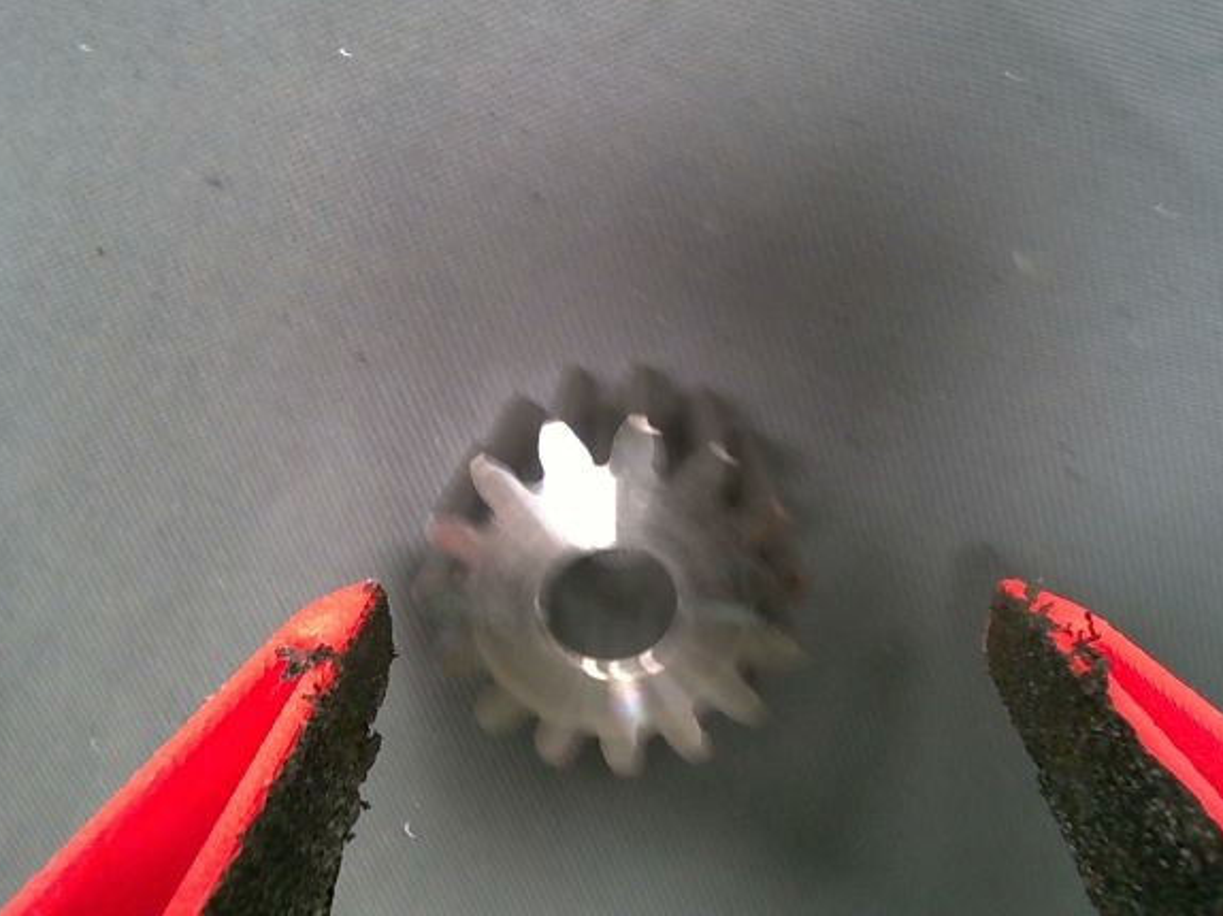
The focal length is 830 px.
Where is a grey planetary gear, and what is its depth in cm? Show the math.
Pixel: (610, 576)
Endpoints: (452, 667), (770, 492)
Apparent size = √((770 − 452)² + (667 − 492)²) = 363 px
Physical size ≈ 4.5 cm
Depth = focal length × physical size ÷ apparent size = 830 × 4.5 ÷ 363 = 10.3 cm
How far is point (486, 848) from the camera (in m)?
0.123
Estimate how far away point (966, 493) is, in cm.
10.6
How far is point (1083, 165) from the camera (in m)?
0.095
